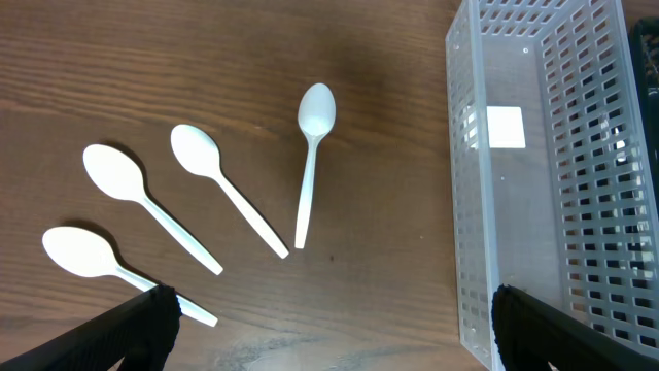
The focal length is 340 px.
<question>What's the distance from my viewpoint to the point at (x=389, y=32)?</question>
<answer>36.3 centimetres</answer>
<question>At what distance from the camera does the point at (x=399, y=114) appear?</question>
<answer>34.6 centimetres</answer>
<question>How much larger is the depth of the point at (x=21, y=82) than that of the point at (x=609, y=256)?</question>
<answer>5.6 centimetres</answer>
